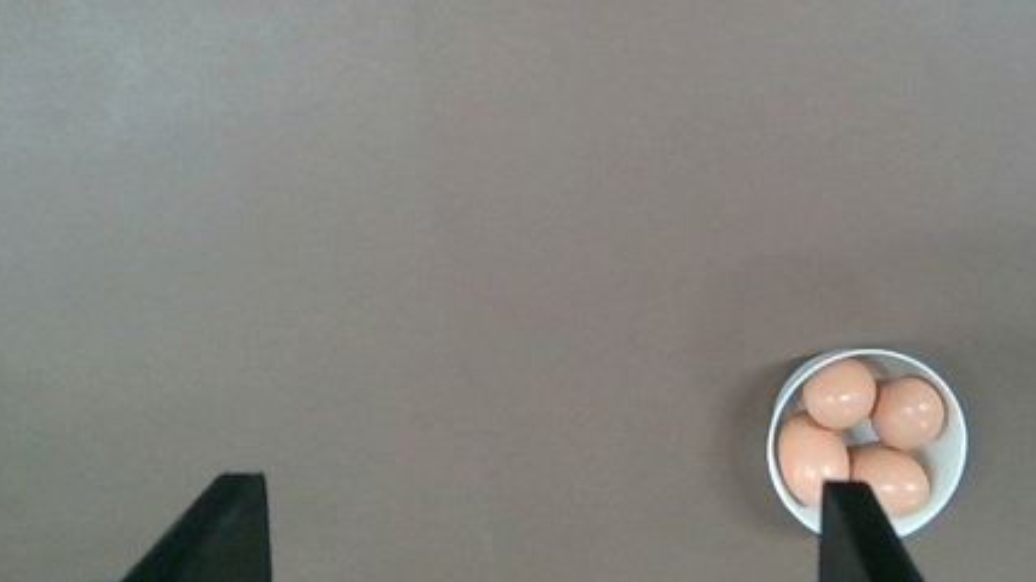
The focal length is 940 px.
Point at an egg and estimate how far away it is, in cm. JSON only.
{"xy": [838, 396], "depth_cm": 53.9}
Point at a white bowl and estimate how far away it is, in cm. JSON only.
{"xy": [940, 457], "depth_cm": 55.5}
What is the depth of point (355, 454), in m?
0.59
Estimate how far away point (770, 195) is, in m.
0.58
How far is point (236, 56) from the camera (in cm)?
56.9
